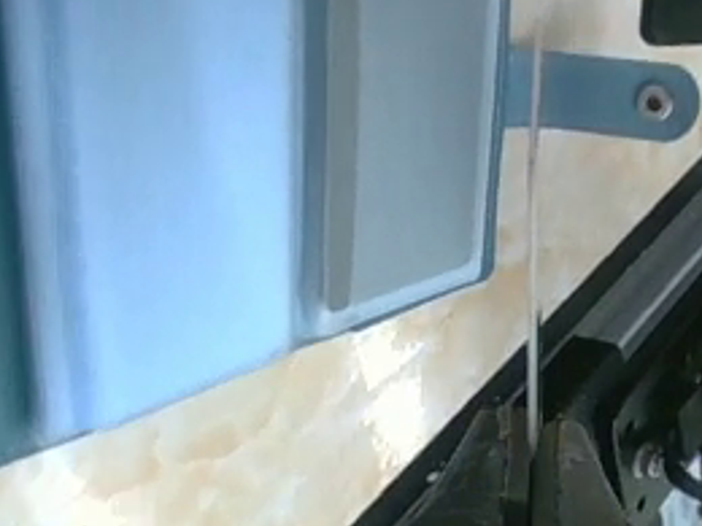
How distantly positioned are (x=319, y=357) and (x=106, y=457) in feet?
0.202

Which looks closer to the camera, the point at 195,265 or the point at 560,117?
the point at 195,265

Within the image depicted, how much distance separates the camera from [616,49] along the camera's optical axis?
0.358 m

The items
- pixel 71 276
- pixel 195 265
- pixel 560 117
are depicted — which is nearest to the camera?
pixel 71 276

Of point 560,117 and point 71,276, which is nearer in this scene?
point 71,276

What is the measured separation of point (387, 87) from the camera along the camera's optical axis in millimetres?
268

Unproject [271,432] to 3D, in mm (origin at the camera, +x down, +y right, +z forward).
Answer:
(41, -18, 285)

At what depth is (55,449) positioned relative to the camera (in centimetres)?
24.0

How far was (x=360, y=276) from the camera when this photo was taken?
0.912 ft

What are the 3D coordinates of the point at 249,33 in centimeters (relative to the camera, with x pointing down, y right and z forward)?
(-4.4, -1.9, 23.4)

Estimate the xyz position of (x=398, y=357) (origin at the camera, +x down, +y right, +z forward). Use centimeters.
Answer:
(2.5, 1.4, 31.5)

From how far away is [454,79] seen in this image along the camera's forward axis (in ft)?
0.938

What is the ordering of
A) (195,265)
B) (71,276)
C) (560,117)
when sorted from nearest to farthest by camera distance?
1. (71,276)
2. (195,265)
3. (560,117)

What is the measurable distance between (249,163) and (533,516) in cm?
14.8

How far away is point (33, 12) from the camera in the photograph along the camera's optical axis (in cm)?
19.9

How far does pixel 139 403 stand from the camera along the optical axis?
0.774 ft

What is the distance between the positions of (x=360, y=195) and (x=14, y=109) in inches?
3.51

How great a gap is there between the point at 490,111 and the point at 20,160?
0.133 meters

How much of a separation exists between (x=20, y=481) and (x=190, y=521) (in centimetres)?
4.9

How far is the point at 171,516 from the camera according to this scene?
0.878ft

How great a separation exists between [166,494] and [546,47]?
161 mm

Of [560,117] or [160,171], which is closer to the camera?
[160,171]

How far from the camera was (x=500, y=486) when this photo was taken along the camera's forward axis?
113 mm
